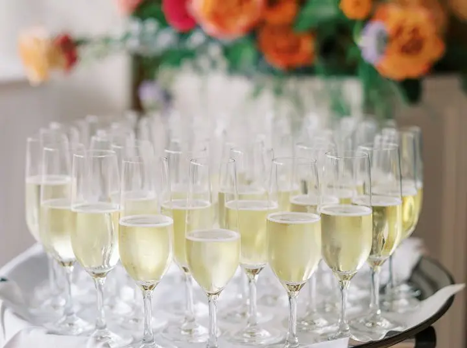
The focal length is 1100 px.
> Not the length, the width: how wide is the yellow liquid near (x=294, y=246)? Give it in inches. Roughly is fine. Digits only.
2
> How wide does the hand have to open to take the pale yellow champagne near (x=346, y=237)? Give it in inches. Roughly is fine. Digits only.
2
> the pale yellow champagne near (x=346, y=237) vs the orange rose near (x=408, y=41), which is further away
orange rose
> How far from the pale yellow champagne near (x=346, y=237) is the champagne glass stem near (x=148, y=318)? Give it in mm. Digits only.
213
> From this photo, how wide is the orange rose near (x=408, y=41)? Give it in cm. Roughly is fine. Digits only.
10
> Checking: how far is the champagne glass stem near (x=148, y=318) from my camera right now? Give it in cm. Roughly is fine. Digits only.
109
